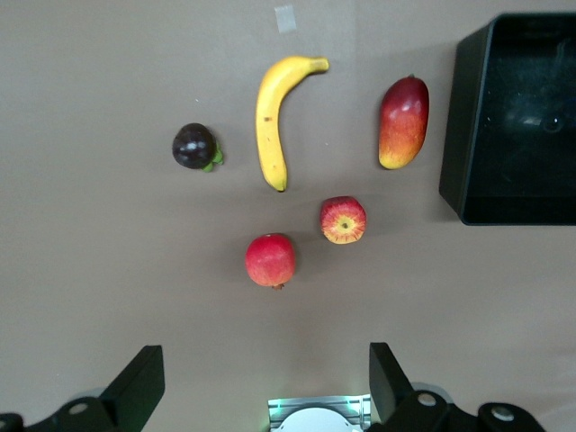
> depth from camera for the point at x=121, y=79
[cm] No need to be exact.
48cm.
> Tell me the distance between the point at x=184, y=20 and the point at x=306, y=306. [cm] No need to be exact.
47cm.
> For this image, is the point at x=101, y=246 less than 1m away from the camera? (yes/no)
Yes.
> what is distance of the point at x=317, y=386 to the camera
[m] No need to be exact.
0.65m.
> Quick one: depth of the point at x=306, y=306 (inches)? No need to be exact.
23in.
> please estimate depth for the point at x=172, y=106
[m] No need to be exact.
0.50m.
